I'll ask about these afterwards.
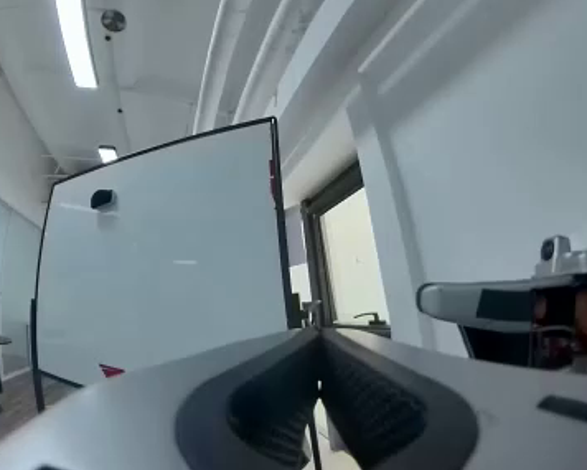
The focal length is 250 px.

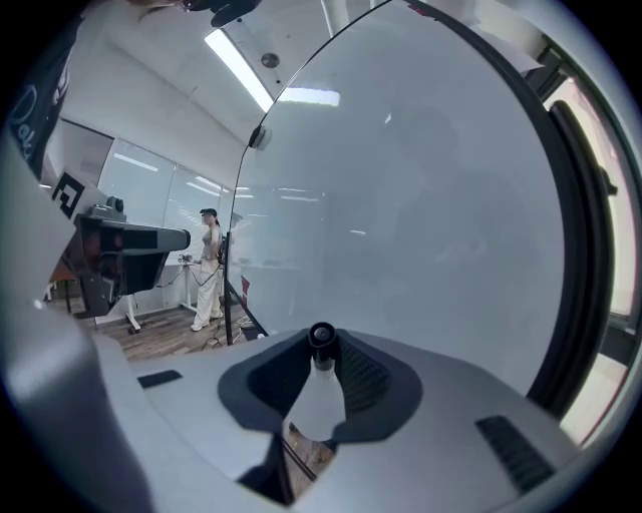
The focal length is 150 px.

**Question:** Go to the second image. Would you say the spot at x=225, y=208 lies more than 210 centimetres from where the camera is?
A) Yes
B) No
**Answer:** A

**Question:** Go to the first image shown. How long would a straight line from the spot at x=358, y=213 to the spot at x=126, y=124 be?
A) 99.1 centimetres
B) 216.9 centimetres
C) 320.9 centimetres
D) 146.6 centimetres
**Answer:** C

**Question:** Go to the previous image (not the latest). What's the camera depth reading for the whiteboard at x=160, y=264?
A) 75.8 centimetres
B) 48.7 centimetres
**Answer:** A

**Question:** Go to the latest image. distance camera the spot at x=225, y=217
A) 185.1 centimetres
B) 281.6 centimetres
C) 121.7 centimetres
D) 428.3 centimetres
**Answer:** B

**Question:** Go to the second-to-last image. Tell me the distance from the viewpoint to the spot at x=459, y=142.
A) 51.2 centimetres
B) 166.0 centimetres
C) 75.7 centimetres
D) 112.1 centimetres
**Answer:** A

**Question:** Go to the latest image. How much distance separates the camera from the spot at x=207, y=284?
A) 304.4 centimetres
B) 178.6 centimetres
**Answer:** B

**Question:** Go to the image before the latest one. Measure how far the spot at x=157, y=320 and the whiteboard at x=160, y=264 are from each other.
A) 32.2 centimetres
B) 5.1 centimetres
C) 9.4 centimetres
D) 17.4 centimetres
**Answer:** D

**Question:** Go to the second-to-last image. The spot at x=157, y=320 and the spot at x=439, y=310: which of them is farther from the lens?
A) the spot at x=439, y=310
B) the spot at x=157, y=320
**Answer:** B

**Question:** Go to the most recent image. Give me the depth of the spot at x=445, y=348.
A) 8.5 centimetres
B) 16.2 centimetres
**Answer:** A

